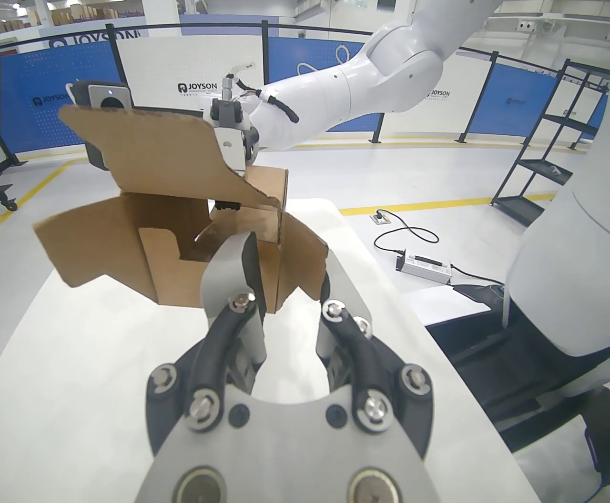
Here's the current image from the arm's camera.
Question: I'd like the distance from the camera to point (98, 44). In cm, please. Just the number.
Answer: 193.0

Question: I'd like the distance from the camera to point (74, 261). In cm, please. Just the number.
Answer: 10.1

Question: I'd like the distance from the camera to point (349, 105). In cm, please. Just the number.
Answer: 33.3

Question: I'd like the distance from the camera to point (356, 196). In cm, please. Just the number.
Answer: 197.4

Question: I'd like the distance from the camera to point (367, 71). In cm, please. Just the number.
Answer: 31.9

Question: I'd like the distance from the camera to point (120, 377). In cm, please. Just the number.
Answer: 26.1

